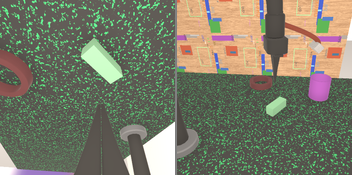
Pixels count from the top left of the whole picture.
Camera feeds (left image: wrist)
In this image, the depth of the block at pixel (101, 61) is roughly 196 millimeters.
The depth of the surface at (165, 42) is 195 millimeters.
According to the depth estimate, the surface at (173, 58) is 214 millimeters from the camera.
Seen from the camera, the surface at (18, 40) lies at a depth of 216 millimeters.
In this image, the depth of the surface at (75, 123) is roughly 394 millimeters.
